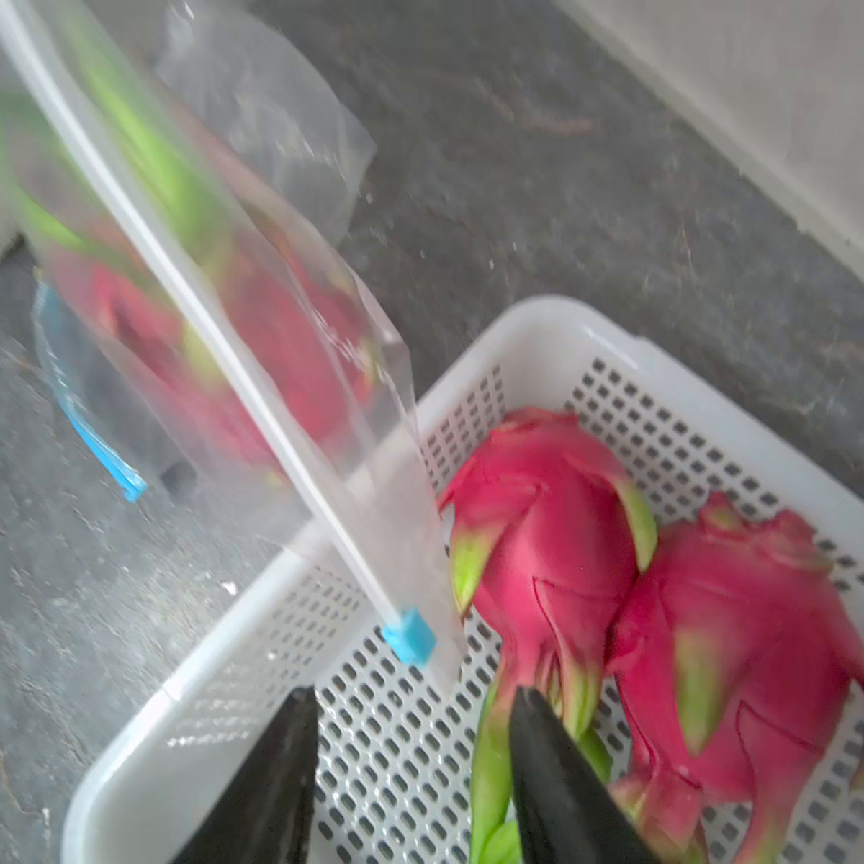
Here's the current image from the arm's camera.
The white perforated basket located at column 554, row 358 is positioned to the gripper's right.
The gripper's remaining advance to be level with the white perforated basket located at column 554, row 358 is 0.204 m.
